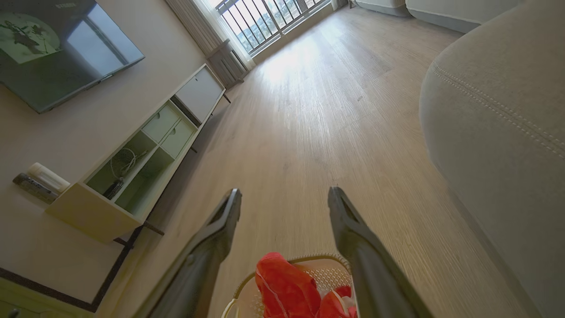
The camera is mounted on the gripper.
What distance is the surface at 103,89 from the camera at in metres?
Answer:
Roughly 1.76 meters
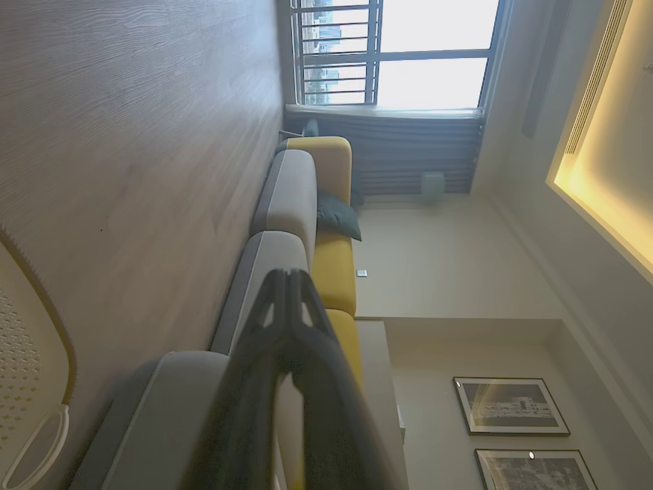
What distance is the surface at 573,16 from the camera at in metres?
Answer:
Roughly 3.25 meters
